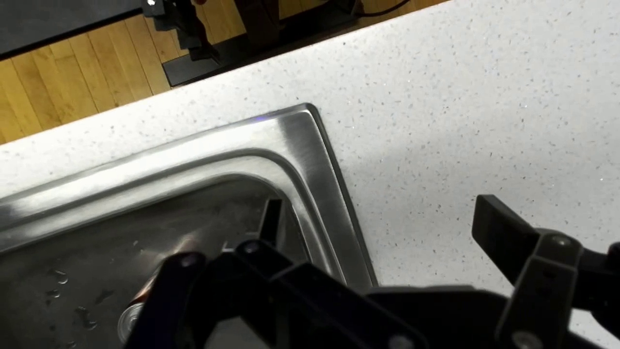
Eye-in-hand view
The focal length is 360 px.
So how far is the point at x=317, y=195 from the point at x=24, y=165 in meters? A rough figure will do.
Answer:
0.23
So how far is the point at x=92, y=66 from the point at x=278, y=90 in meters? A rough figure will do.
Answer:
1.06
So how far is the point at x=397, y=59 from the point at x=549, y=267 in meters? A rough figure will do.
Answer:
0.23
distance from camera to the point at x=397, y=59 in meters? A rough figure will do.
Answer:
0.29
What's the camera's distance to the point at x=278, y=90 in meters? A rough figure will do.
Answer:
0.29
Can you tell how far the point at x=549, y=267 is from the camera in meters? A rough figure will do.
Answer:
0.10
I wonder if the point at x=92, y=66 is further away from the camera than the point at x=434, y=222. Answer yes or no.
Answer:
yes
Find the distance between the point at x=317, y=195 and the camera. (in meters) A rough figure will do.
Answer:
0.30
